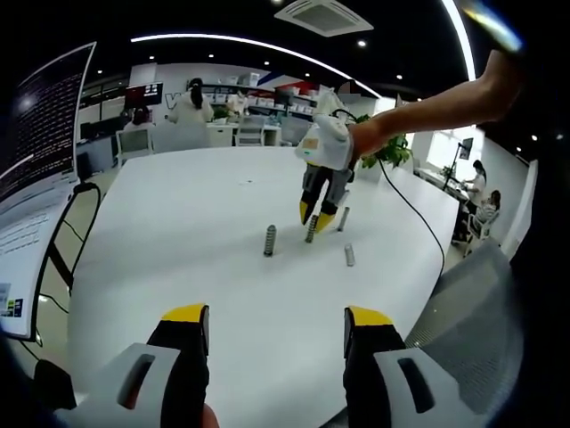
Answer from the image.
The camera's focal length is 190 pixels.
<question>How far is the surface at (320, 308) located from the surface at (254, 222)?</question>
<answer>233 mm</answer>
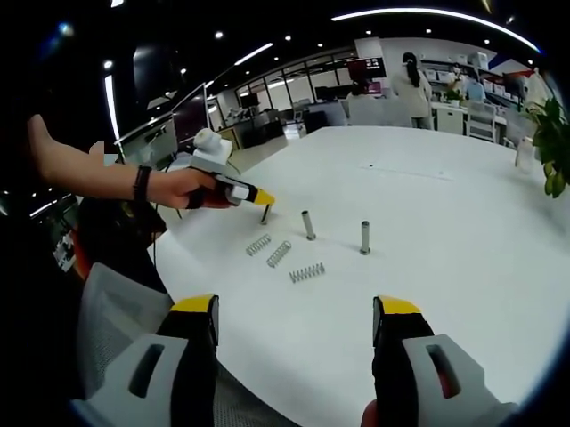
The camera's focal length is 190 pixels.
<question>How far is the surface at (318, 306) located from the surface at (268, 228)?</question>
<answer>213 mm</answer>
